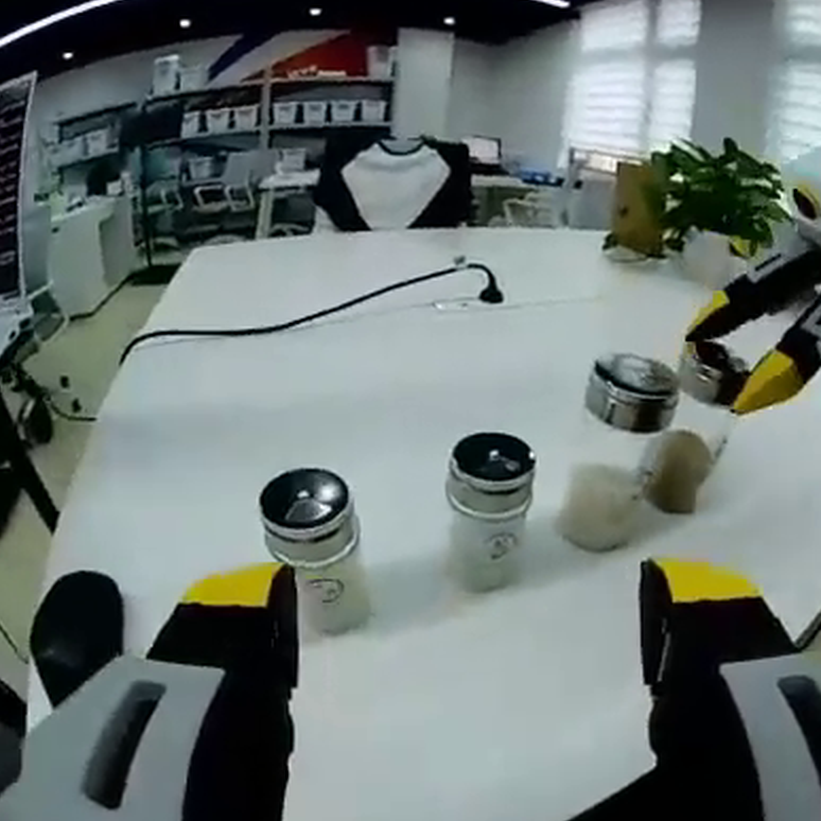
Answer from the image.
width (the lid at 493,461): 4.3 cm
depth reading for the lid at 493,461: 22.2 cm
